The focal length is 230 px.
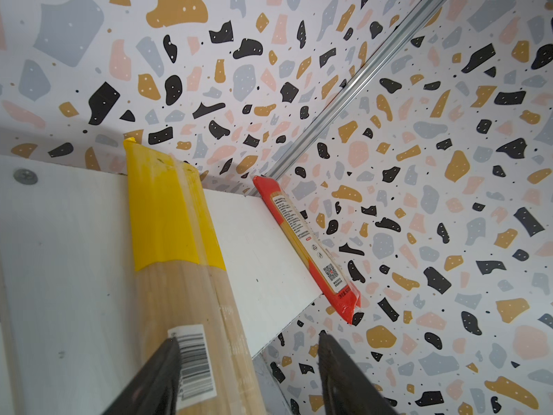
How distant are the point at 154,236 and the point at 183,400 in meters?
0.100

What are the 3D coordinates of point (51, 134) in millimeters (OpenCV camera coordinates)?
(-286, -87, 268)

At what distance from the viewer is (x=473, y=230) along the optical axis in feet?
1.745

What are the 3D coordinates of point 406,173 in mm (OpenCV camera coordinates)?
(302, -73, 588)

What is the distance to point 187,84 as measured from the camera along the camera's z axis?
35.4 cm

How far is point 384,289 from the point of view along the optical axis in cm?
59.8

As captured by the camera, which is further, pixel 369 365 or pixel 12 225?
pixel 369 365

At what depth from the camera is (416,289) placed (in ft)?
1.872

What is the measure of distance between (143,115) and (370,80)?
548mm

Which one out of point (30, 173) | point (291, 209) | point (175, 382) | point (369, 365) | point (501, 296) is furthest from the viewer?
point (369, 365)

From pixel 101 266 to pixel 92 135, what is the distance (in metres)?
0.250

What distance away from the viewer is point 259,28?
36.6 cm

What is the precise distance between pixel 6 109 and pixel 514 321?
856mm

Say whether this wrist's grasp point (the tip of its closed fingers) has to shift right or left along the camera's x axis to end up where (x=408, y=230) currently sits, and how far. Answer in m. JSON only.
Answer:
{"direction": "right", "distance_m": 0.315}

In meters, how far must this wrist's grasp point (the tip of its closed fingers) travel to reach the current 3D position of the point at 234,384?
0.069

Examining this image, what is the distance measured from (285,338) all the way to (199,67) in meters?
0.687

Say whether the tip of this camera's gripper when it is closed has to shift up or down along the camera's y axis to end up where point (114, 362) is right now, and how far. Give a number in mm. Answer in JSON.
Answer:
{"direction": "down", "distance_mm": 29}

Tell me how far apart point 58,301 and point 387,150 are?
0.650 m

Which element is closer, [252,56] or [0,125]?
[0,125]

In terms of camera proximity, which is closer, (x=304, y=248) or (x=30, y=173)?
(x=30, y=173)

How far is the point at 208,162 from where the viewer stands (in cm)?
53.4

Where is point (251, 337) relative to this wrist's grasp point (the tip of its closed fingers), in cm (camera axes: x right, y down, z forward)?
(-1.4, 5.8, 11.7)

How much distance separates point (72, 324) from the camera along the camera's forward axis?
11.6cm

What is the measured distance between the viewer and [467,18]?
1.793 feet

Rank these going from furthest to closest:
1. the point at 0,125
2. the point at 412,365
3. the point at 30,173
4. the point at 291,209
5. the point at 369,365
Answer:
the point at 369,365 → the point at 412,365 → the point at 291,209 → the point at 0,125 → the point at 30,173

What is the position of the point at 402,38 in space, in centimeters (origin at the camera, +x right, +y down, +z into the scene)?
(28.8, -36.6, 59.1)

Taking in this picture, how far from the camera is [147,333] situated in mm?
128
